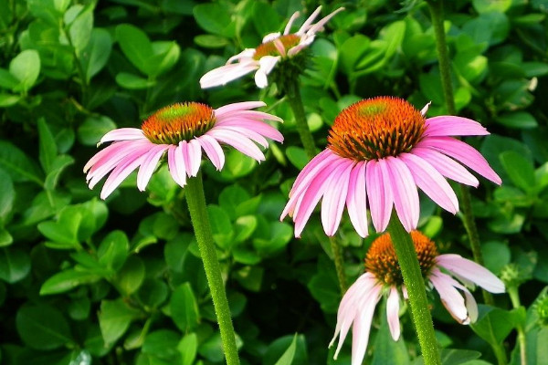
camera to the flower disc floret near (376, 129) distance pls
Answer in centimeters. It's about 42.6 cm away.
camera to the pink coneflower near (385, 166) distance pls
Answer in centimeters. It's about 41.4 cm away.
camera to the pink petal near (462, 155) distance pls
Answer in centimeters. It's about 41.5 cm away.
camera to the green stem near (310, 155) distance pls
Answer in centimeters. It's about 55.6 cm away.
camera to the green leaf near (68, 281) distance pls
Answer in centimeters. It's about 61.9 cm away.
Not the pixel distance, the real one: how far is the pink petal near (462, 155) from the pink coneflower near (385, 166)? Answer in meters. Around 0.025 m.
